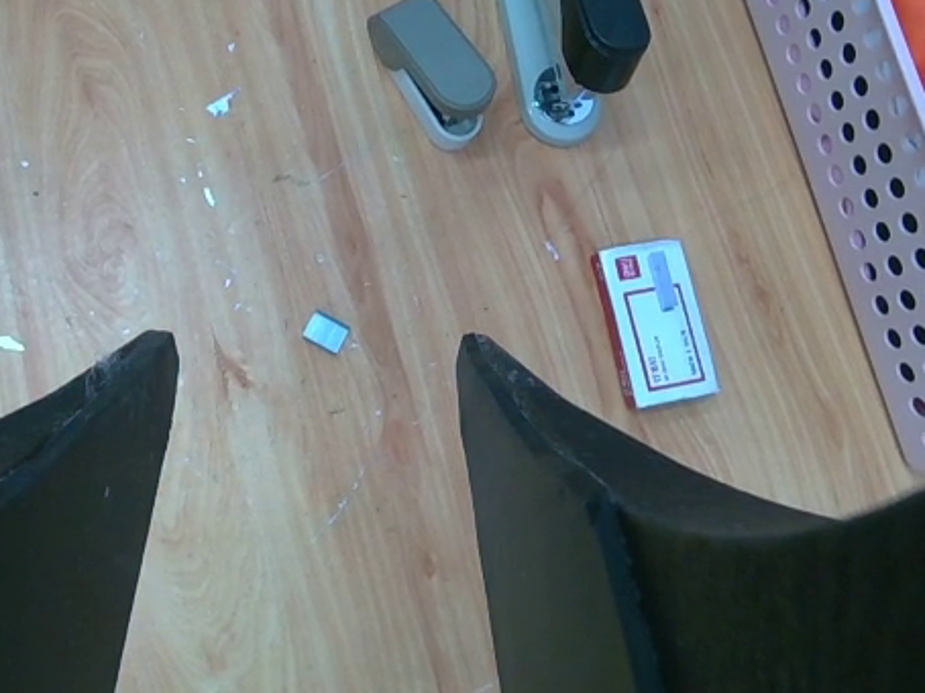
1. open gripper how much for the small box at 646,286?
I'd put it at 1.6 in.
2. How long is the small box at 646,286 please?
close to 2.7 in
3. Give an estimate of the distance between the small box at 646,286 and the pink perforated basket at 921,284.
About 4.1 in.
